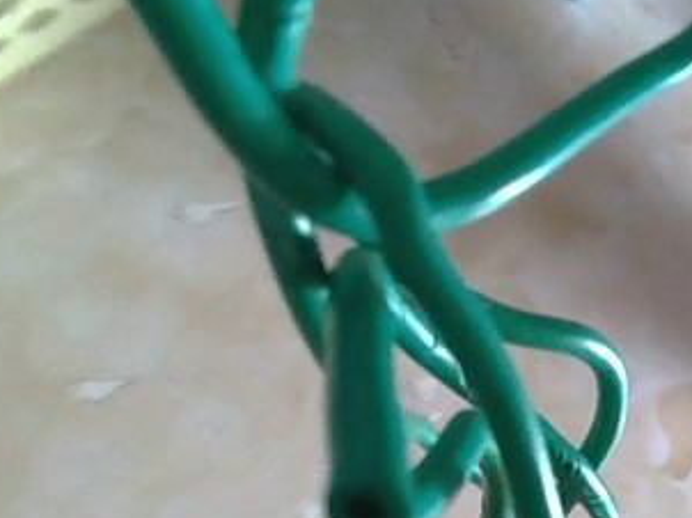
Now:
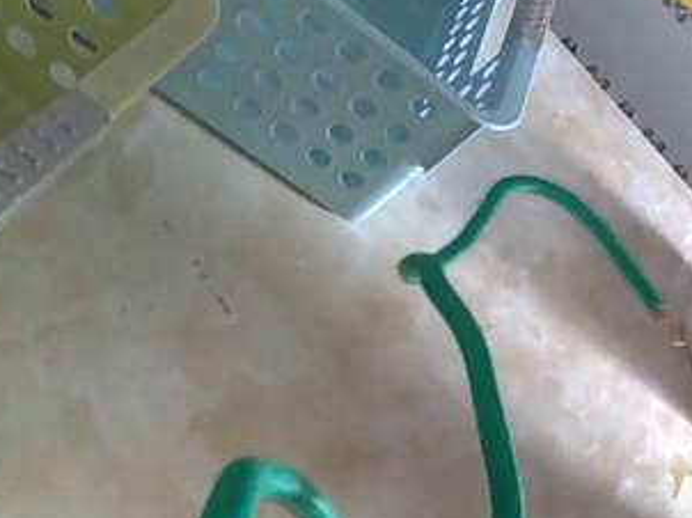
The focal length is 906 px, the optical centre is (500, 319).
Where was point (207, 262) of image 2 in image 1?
[439, 10]
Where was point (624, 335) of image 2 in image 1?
out of view
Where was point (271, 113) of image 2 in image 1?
out of view
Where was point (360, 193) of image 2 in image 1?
out of view
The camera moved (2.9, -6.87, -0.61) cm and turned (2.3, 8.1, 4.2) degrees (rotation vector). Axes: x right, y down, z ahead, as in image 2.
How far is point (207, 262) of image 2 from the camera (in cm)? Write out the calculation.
Match in image 1: (439, 10)
Lens distortion: small
Corrected for the turn = (439, 10) rotated by (-2.3, -8.1, -4.2) degrees = (288, 54)
Parallax in y = 54 - 262 = -208 px
Pixels from centre = 54 - 319 = -265 px
Depth = (focal length * move down - pixels from centre * move ahead) / parallax = (906 * (-6.87) - (-265) * (-0.61)) / (-208) = (-6224.22 - 161.65) / (-208) = -6385.87 / (-208) = 30.7 cm
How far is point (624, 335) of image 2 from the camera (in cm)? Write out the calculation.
Match in image 1: out of view, so can't triangulate
Depth by eye: about 44.5 cm
